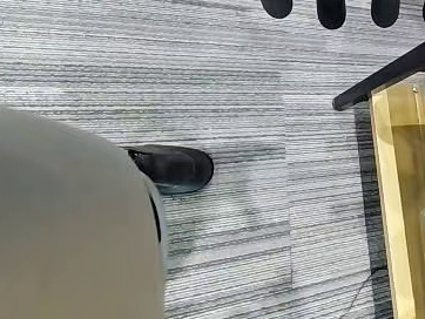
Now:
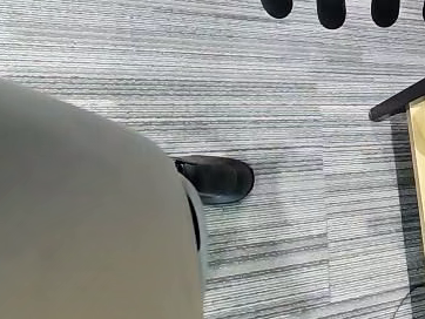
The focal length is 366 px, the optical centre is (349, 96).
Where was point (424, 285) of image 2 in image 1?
[384, 268]
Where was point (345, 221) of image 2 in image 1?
[308, 208]
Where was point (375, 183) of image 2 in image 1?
[338, 171]
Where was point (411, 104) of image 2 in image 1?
[373, 93]
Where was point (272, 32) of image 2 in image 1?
[233, 19]
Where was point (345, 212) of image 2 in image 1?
[308, 200]
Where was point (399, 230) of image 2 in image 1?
[361, 215]
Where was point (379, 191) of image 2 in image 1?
[342, 178]
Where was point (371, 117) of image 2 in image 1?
[335, 106]
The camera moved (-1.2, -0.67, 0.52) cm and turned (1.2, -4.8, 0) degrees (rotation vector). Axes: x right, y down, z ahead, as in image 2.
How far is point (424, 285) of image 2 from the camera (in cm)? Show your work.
Same point in image 1: (384, 268)
Lens distortion: small
Without the rotation = (384, 268) rotated by (-1.2, 4.8, 0) degrees = (416, 280)
Parallax in x = 416 − 424 = -8 px, too small to triangulate
Depth ≈ 66.0 cm
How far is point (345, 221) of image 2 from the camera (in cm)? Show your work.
Same point in image 1: (308, 208)
Lens distortion: small
Without the rotation = (308, 208) rotated by (-1.2, 4.8, 0) degrees = (339, 216)
Parallax in x = 339 − 345 = -6 px, too small to triangulate
Depth ≈ 63.1 cm
